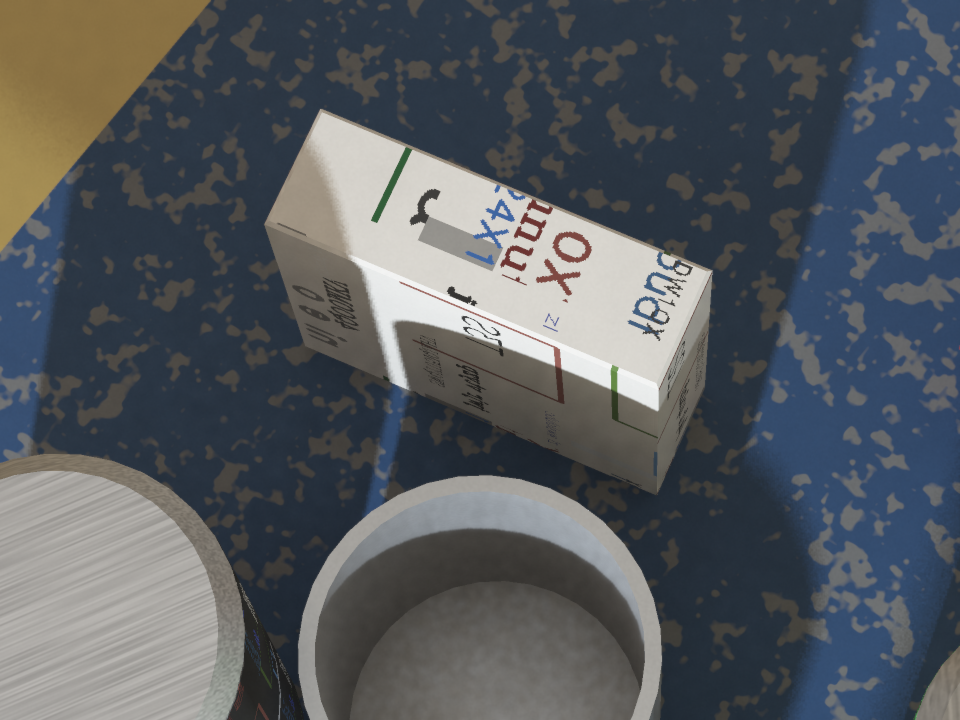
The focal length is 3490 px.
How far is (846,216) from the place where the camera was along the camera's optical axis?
72.9 cm

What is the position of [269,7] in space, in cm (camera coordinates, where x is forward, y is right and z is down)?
(74.7, -4.5, -7.6)

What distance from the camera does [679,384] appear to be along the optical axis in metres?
0.666

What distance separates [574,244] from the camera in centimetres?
64.2

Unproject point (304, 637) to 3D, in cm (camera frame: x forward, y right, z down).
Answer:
(62.6, -3.2, 5.0)

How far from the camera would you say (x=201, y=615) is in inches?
23.10

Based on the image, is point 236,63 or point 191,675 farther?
point 236,63

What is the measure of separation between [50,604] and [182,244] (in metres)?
0.159

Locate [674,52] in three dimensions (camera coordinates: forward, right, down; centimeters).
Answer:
(74.0, 4.1, -6.5)

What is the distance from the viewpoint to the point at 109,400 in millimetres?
725

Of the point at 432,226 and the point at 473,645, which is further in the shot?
the point at 473,645

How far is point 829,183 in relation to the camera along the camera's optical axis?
73.1 cm

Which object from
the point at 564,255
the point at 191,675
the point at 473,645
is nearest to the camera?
the point at 191,675

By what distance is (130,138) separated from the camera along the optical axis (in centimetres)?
74.0

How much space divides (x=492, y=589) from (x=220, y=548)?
123 mm

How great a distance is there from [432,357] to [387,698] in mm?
71

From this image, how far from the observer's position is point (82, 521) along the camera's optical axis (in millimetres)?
592

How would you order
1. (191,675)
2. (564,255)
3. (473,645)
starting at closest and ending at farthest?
(191,675) → (564,255) → (473,645)

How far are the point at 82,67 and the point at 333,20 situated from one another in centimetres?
100.9

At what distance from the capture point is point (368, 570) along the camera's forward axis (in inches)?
25.67

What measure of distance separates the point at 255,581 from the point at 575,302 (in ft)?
0.369

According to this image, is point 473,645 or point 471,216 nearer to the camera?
point 471,216
